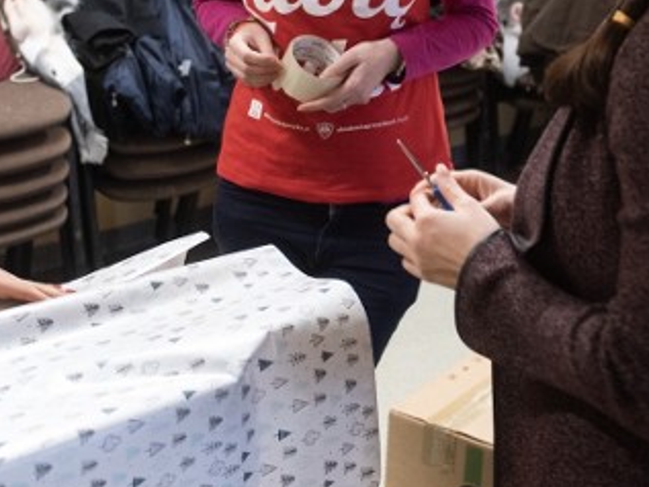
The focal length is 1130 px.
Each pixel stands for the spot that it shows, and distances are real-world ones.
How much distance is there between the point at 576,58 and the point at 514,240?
175 millimetres

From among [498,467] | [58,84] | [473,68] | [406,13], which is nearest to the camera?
[498,467]

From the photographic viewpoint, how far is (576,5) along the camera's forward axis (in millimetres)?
3605

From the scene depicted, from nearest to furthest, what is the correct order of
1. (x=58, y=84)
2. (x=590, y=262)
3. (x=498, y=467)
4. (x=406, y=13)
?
(x=590, y=262), (x=498, y=467), (x=406, y=13), (x=58, y=84)

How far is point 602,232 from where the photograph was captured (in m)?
0.89

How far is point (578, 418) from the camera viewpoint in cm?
96

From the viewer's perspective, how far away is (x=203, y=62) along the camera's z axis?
120 inches

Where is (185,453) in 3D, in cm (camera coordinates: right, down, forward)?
(-11, 16, 89)

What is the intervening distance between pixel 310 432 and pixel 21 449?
28 centimetres

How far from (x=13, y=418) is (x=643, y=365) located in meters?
0.46

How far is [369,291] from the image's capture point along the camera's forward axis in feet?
5.40

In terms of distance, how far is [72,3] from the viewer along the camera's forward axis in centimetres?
308

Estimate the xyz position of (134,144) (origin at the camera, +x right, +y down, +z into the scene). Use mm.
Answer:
(-514, -272, 3058)

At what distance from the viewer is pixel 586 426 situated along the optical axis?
3.14ft

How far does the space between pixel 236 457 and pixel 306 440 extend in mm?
83

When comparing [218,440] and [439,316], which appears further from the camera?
[439,316]

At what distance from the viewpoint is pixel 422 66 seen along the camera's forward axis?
1568 mm

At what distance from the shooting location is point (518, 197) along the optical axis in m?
1.00

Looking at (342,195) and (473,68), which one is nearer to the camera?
(342,195)

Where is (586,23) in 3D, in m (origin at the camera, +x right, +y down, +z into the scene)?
(0.86, -0.72, 3.60)

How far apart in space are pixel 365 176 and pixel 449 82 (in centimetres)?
231

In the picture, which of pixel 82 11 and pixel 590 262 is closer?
pixel 590 262

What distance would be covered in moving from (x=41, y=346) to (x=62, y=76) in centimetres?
206
